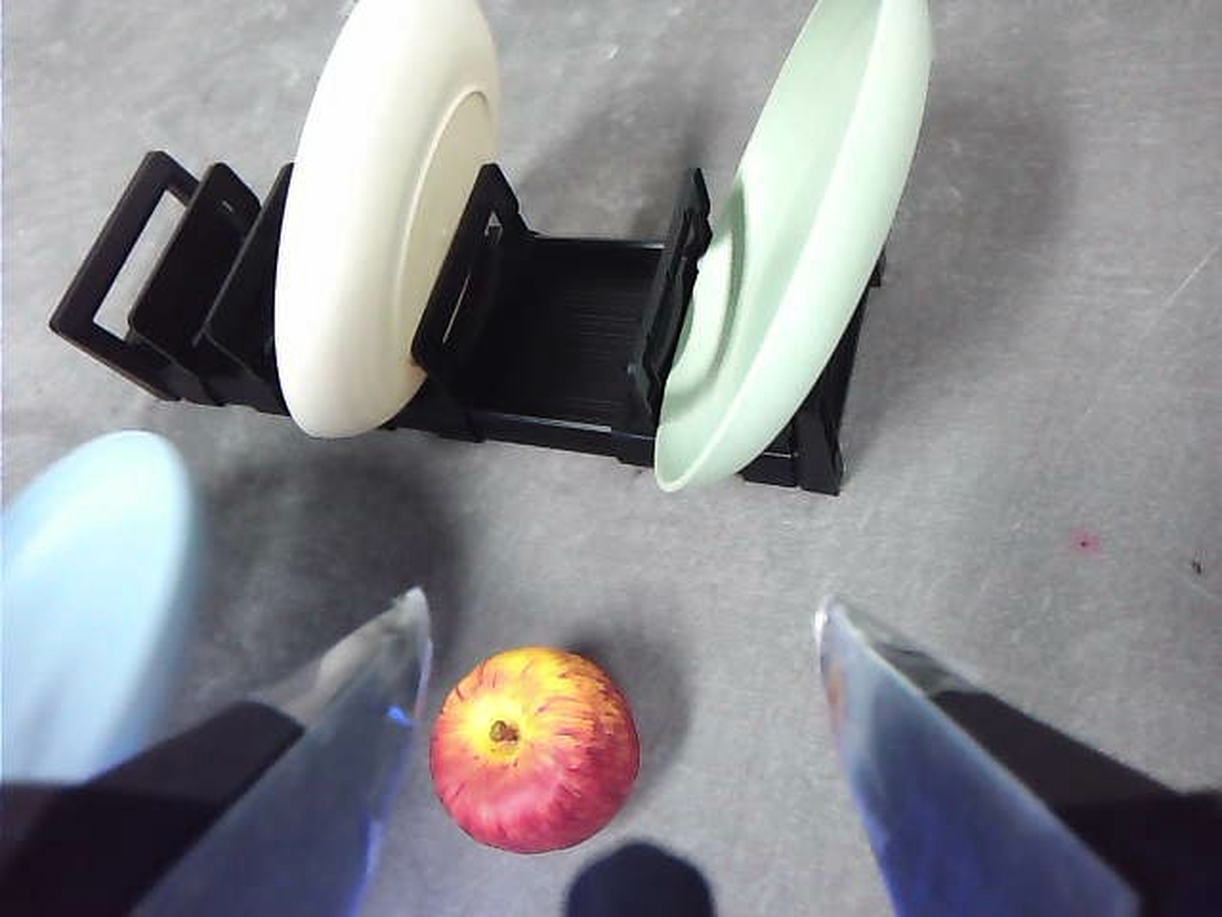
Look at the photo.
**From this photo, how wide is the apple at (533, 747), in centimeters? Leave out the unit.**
7.6

